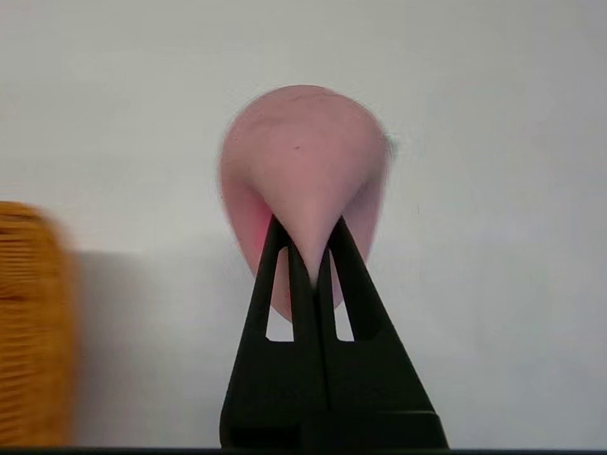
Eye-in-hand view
The camera is separated from point (428, 104) by 33.0 cm.
From where the picture was taken, point (485, 31) is about 35.7 cm away.
The distance from point (428, 104) to point (55, 148) is 28.2 cm.
Seen from the camera, point (289, 44) lies further off than point (55, 148) by about 5.0 cm.
